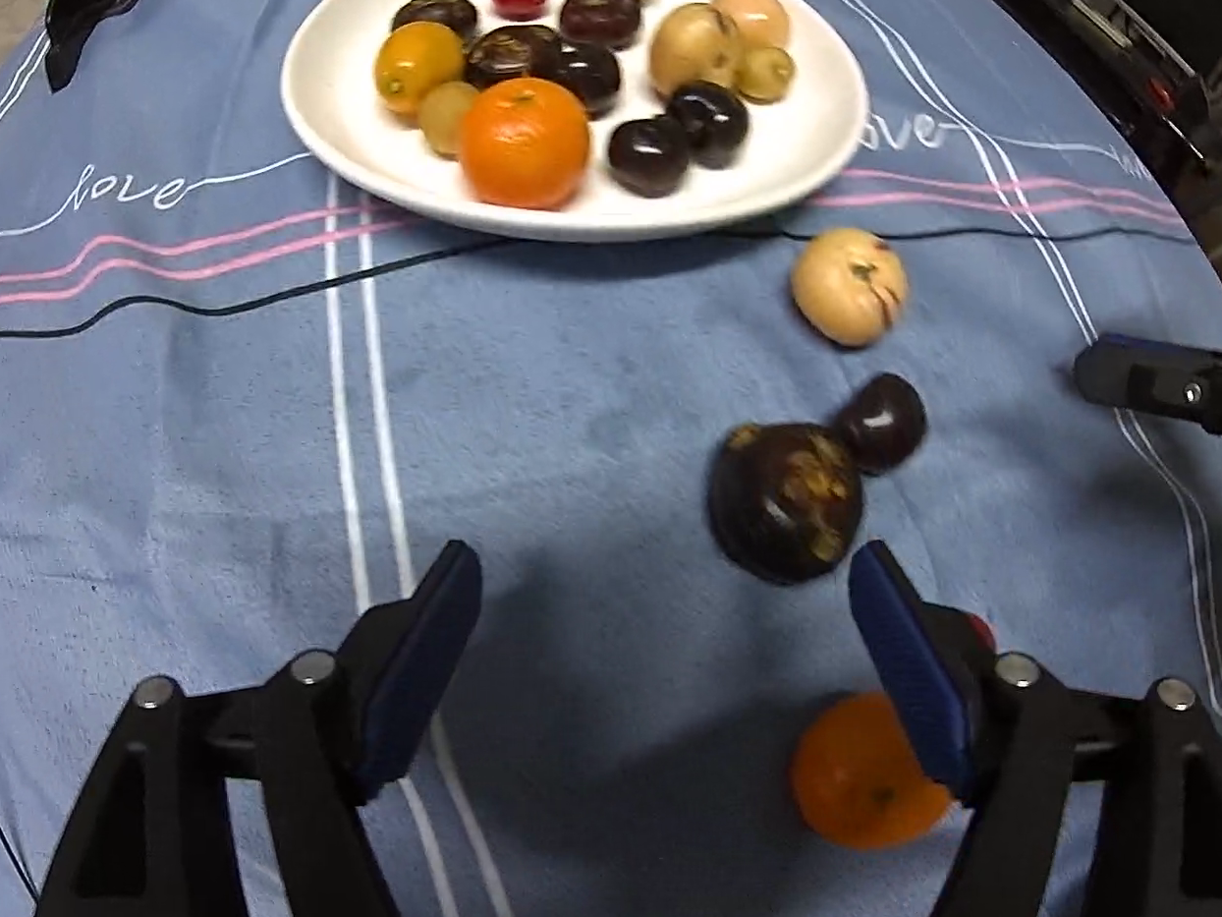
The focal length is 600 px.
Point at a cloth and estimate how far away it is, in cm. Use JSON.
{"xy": [163, 489], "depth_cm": 13.5}
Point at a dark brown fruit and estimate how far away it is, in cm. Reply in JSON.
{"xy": [786, 498], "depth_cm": 15.4}
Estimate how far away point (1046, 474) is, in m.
0.20
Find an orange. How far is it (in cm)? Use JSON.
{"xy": [861, 790], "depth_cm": 11.3}
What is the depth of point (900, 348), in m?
0.21
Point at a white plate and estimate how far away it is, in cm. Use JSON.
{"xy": [802, 139], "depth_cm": 23.9}
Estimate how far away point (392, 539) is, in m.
0.15
